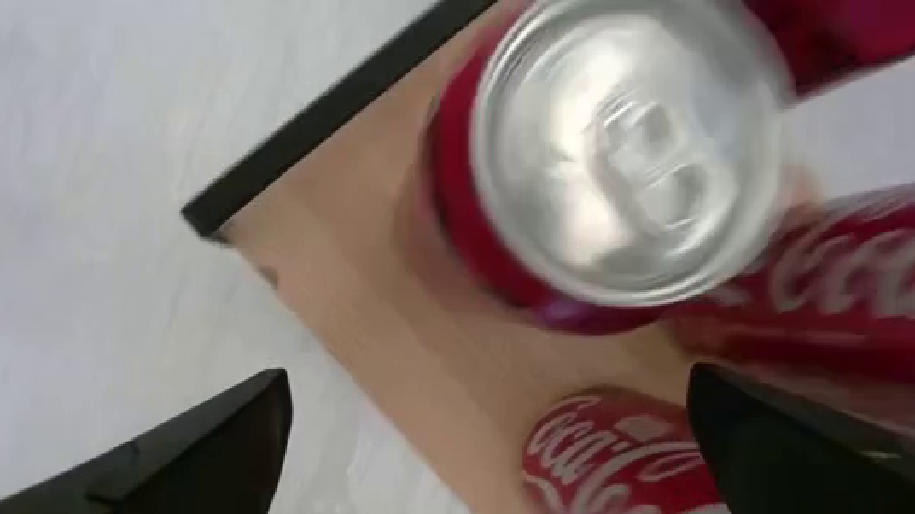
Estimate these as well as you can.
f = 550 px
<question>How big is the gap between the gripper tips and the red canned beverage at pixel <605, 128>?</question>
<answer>My estimate: 54 mm.</answer>
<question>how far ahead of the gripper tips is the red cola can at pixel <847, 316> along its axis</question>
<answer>That'd be 30 mm.</answer>
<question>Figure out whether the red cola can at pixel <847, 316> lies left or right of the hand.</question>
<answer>Should be right.</answer>
